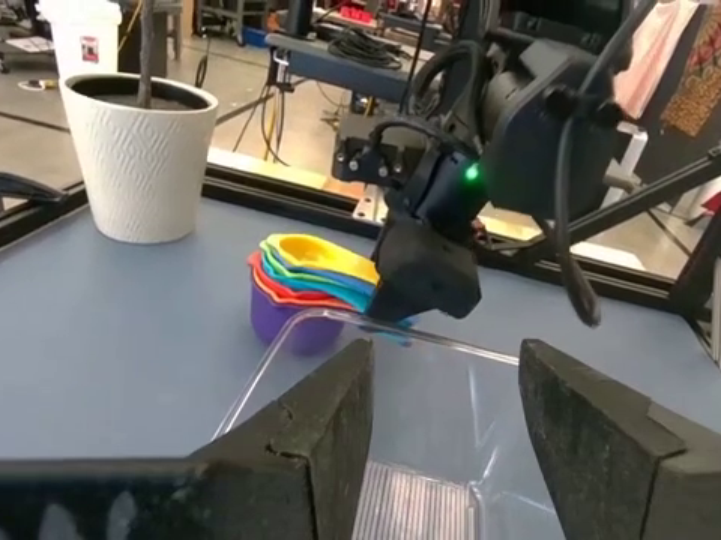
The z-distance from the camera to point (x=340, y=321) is 11 inches.
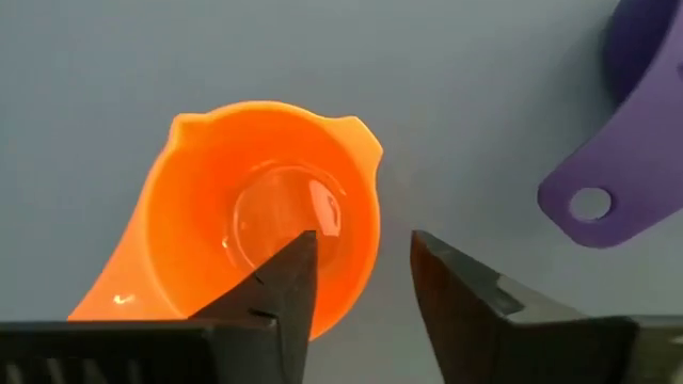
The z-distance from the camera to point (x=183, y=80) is 7 inches.
